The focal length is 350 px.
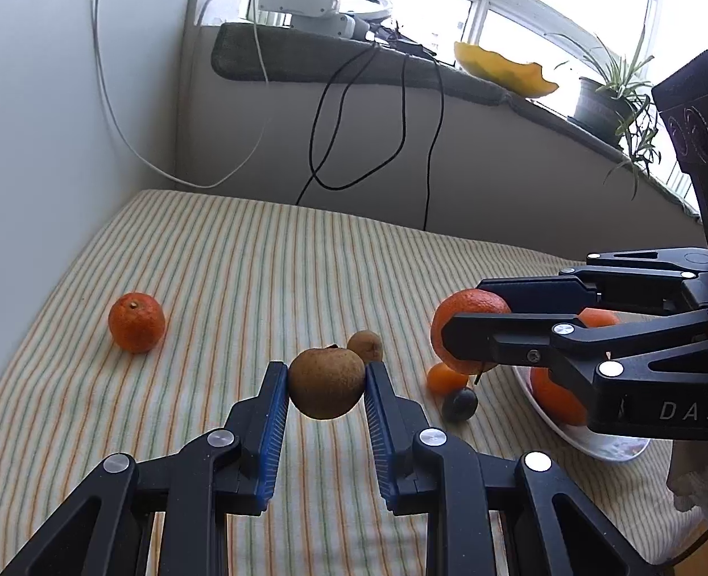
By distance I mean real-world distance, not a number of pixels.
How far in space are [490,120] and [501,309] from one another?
43.2 centimetres

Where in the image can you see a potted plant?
(612, 91)

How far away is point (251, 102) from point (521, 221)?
1.605ft

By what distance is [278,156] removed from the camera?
451 mm

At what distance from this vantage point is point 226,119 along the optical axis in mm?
419

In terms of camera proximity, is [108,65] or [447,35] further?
[447,35]

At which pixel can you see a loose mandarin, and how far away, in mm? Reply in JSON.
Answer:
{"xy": [136, 322], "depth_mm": 179}

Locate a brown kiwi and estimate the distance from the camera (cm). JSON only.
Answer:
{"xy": [326, 383], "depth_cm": 10.6}

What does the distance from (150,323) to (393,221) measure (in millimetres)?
427

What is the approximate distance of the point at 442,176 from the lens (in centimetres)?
50.8

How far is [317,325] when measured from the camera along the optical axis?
0.254 m

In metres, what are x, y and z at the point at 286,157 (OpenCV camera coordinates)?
(-0.090, -0.180, 0.452)

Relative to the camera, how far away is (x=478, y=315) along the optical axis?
4.88 inches

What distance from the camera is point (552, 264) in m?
0.440

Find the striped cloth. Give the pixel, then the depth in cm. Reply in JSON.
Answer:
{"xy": [220, 279], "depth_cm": 26.1}

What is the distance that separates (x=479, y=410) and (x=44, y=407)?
0.932ft

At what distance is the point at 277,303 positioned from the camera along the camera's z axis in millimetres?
259

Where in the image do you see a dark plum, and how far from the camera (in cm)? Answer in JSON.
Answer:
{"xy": [460, 404], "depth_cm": 20.3}

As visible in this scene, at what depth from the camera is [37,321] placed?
176 mm

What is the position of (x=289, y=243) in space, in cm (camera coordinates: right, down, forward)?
(-5.9, -4.1, 31.9)

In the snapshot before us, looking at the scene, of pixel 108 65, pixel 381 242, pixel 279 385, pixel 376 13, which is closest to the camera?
pixel 279 385

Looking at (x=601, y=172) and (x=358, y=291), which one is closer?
(x=358, y=291)
